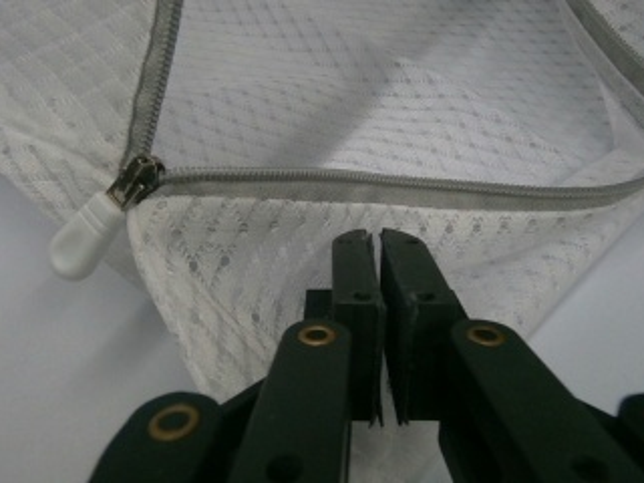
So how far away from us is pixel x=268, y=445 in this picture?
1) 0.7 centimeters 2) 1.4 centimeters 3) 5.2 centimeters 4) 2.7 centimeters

3) 5.2 centimeters

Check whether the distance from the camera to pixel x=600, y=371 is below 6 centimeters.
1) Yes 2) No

2) No

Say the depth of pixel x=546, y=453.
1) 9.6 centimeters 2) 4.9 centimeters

2) 4.9 centimeters

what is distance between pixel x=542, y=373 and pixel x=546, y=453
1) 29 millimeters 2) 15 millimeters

2) 15 millimeters

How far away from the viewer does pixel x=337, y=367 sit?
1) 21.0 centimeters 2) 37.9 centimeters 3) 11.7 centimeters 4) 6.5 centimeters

4) 6.5 centimeters

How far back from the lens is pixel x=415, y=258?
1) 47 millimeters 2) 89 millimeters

2) 89 millimeters

